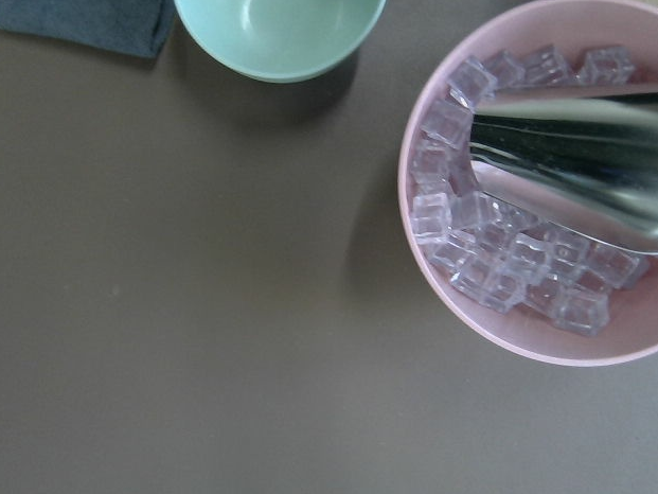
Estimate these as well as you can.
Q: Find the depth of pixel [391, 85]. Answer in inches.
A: Roughly 14.1 in.
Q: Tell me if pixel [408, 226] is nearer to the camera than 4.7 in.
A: No.
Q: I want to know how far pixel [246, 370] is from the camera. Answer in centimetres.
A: Roughly 36.0 cm.
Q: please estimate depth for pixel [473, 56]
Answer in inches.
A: Roughly 11.2 in.
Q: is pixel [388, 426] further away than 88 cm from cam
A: No.
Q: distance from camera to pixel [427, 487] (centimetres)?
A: Roughly 36.0 cm.
